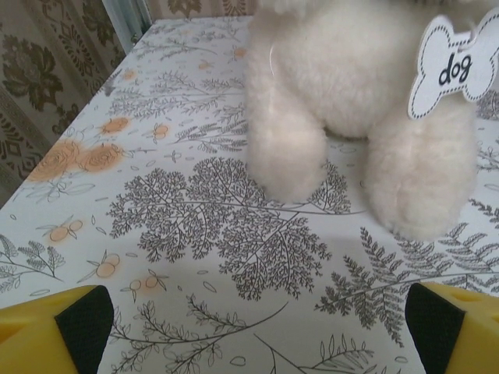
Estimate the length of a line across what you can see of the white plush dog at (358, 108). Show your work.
True size ~ 11.2 cm
Opposite edges: (247, 95), (472, 122)
Size in the image = sqrt((472 - 247)**2 + (122 - 95)**2) = 227 px
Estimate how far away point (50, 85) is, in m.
0.324
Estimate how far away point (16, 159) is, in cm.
29.4
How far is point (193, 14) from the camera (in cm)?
42.4
